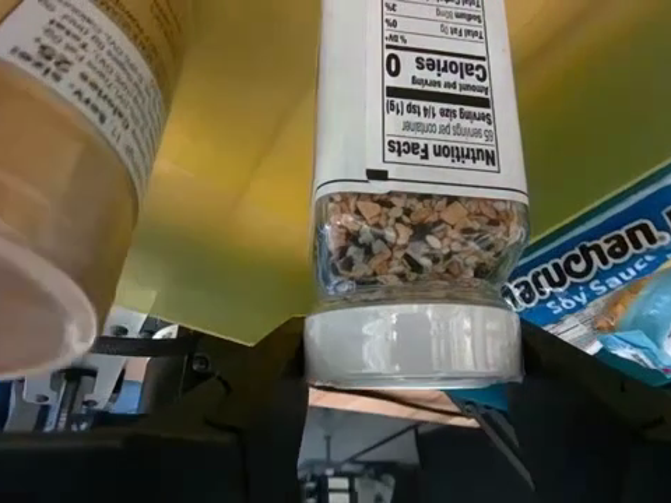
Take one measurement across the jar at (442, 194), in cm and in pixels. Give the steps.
Real size: about 4.2 cm
Opposite edges: (314, 188), (526, 198)
Apparent size = sqrt((526 - 314)^2 + (198 - 188)^2) = 212 px
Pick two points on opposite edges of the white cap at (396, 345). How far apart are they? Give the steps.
Real size: about 4.2 cm
Opposite edges: (305, 345), (519, 345)
Apparent size = 519 - 305 = 214 px
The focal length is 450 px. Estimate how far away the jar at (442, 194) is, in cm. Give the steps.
Depth = focal length * real size / apparent size = 450 * 4.2 / 212 = 8.9 cm
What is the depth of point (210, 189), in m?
0.205
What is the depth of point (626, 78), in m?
0.142
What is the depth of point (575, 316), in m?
0.148
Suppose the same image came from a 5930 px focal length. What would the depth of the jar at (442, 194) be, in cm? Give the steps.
Depth = focal length * real size / apparent size = 5930 * 4.2 / 212 = 117.5 cm
